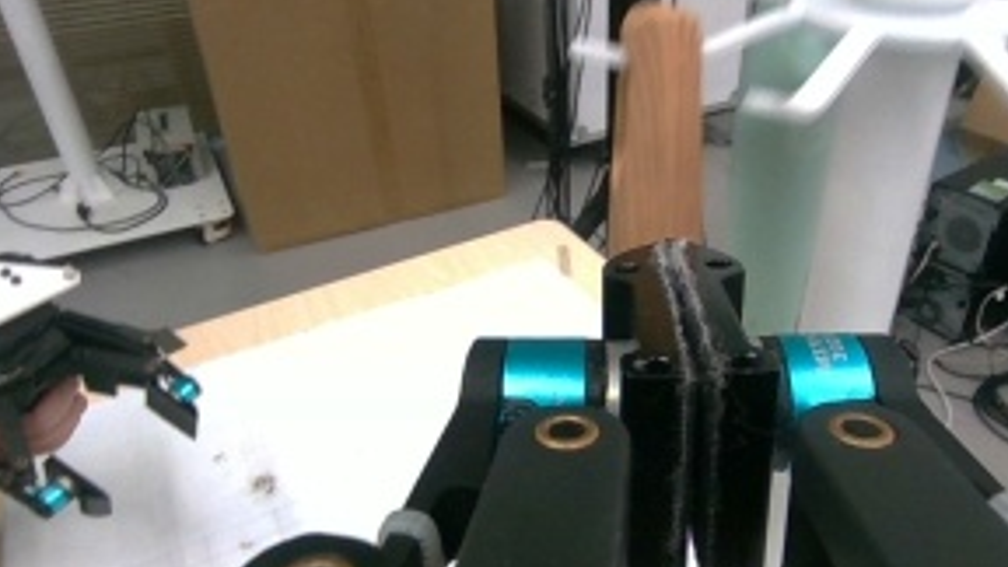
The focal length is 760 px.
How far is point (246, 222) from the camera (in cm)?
201.4
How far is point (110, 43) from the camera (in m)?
2.229
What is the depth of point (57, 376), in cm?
45.1
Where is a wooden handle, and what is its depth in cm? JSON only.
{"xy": [656, 176], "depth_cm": 13.1}
